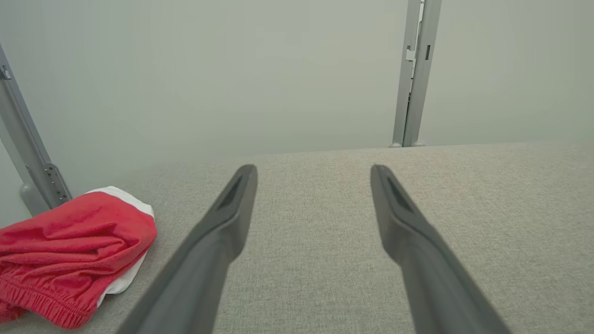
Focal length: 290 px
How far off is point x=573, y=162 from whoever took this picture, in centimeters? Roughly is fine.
42 centimeters.
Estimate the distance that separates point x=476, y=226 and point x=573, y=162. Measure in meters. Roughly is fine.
The distance is about 0.27 meters.
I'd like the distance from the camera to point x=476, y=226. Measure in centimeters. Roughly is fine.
It's about 30 centimeters away.
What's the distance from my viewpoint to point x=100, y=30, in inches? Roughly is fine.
It's 25 inches away.
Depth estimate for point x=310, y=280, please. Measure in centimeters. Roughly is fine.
26 centimeters or so.
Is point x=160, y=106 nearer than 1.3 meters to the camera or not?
Yep
